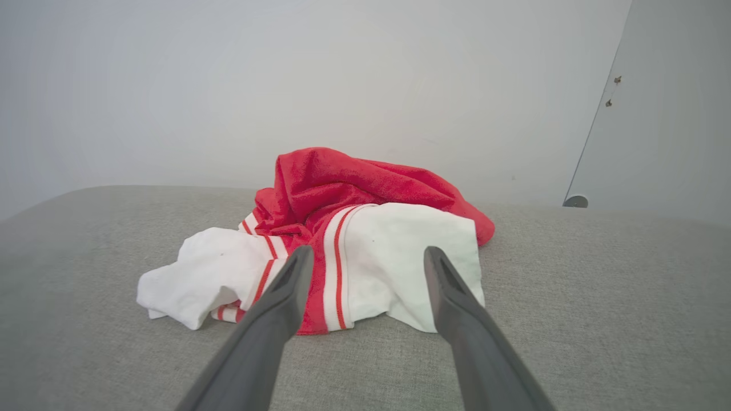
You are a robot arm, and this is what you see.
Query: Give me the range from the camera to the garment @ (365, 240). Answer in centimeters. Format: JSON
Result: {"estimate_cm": 19.6}
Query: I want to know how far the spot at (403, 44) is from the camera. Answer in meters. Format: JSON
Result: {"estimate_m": 0.446}
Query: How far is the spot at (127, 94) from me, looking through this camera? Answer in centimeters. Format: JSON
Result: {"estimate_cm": 58.7}
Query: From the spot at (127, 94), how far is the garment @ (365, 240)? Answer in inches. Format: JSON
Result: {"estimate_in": 27.1}
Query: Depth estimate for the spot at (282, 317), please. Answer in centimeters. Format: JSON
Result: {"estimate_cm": 8.2}
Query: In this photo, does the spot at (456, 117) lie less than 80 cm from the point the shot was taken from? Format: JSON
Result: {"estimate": true}
